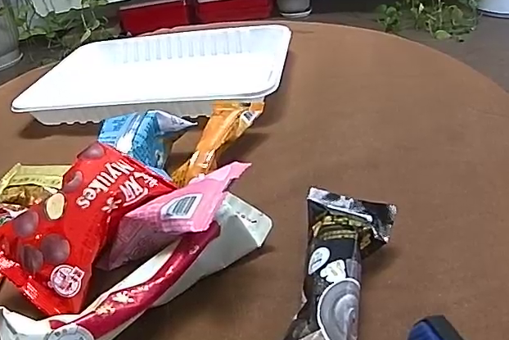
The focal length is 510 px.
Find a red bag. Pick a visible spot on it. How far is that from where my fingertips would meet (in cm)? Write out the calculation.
Where the fingertips would meet: pixel (205, 316), depth ≈ 12.9 cm
Red bag: pixel (48, 250), depth ≈ 27.2 cm
Ahead = object depth - fingertip depth = 27.2 - 12.9 = 14.3 cm
Right of the fingertips ≈ -8.6 cm
Down from the fingertips ≈ 0.4 cm
Distance = √(ahead² + right² + down²) = √(14.3² + (-8.6)² + 0.4²) = 16.7 cm
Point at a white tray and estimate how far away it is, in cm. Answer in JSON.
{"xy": [185, 72], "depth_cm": 61.2}
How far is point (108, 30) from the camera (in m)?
2.430
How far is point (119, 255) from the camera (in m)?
0.304
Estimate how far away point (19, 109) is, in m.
0.513
